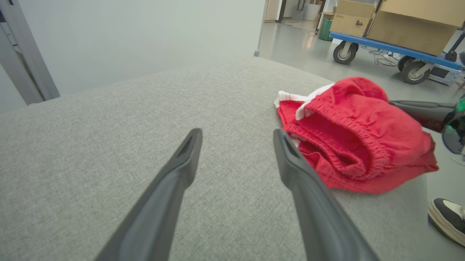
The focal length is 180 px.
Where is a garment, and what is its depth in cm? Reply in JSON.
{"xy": [356, 137], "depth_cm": 18.7}
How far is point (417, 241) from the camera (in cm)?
15.2
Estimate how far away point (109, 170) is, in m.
0.155
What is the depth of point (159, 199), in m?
0.064
